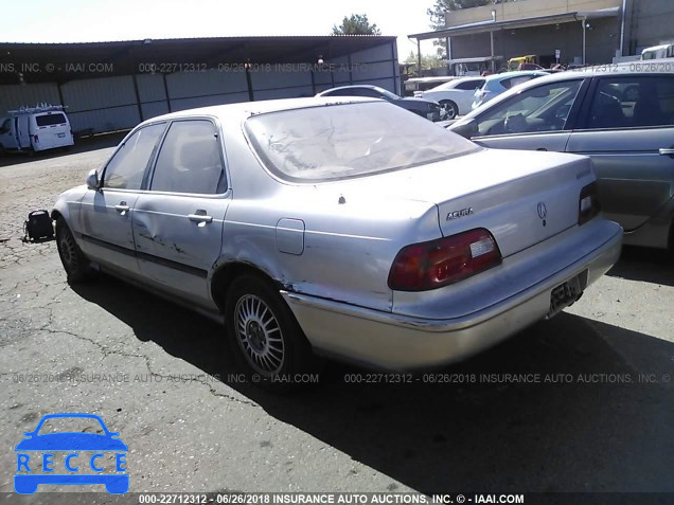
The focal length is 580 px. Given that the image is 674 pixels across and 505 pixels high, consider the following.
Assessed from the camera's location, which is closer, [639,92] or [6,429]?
[6,429]

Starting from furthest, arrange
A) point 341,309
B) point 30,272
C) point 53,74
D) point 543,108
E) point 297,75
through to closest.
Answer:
point 297,75, point 53,74, point 30,272, point 543,108, point 341,309

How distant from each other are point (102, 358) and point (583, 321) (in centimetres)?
335

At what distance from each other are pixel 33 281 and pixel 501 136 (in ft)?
16.6

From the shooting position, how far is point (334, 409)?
3.19m

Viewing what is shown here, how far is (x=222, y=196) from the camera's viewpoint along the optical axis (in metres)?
3.41

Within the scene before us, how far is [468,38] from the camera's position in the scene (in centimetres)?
5218

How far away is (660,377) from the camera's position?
3.12 metres

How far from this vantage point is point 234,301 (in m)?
3.41

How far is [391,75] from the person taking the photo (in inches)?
1533

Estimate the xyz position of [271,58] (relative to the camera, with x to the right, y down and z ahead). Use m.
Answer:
(-4.21, -12.53, 37.20)

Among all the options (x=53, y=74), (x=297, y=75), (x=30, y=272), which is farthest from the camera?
(x=297, y=75)

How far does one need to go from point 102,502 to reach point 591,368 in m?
2.66

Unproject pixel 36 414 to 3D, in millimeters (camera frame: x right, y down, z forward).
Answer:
(-1802, 973, 3452)

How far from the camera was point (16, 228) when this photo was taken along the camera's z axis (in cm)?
915

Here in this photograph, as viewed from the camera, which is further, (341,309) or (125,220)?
(125,220)

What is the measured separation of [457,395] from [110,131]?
3375cm

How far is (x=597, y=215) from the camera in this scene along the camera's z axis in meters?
3.45

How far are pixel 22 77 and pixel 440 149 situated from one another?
31718mm

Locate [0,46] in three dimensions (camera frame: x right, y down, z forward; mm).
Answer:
(-13461, -8266, 23038)

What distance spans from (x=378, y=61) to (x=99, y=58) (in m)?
18.2

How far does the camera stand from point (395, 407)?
3157 mm

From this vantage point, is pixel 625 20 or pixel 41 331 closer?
pixel 41 331
